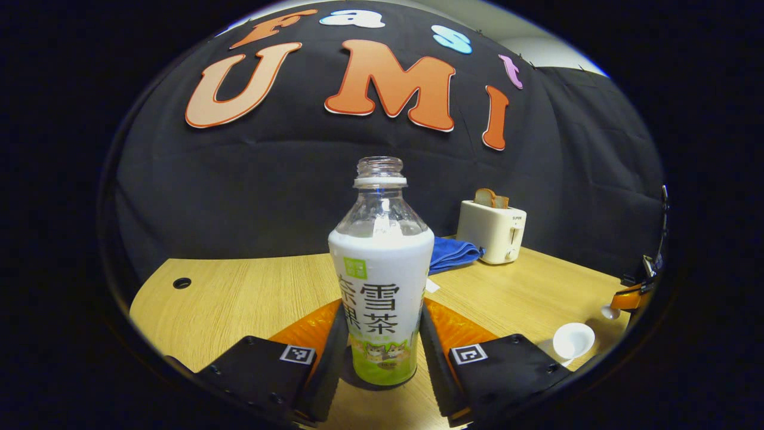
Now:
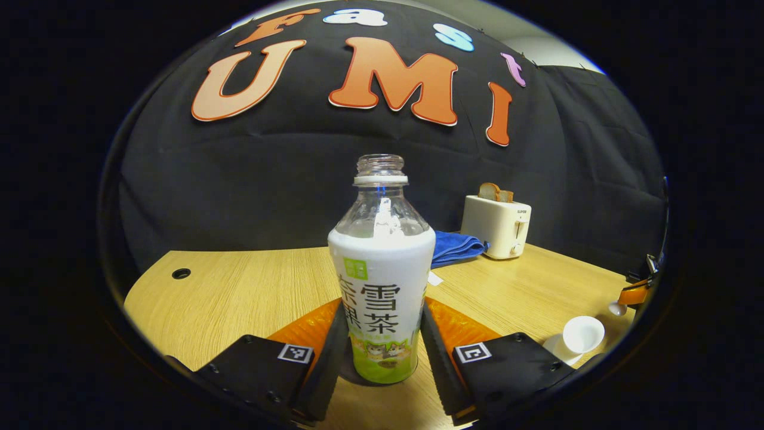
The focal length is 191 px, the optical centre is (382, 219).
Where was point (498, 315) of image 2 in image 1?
[492, 320]
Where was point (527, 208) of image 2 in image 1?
[523, 214]
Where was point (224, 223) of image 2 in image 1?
[222, 231]
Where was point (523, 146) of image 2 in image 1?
[519, 150]
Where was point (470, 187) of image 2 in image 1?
[465, 192]
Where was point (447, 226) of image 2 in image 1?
[443, 230]
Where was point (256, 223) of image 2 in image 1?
[254, 231]
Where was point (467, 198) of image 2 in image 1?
[462, 204]
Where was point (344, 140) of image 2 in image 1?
[341, 148]
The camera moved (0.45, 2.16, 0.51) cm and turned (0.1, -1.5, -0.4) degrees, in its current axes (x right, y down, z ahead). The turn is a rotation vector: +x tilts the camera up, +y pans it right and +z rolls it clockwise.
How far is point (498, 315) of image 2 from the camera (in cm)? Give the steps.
Same point in image 1: (492, 320)
Lens distortion: too large to triangulate
Estimated depth ≈ 23.6 cm
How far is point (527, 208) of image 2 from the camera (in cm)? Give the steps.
Same point in image 1: (523, 214)
Lens distortion: too large to triangulate
Estimated depth ≈ 42.5 cm
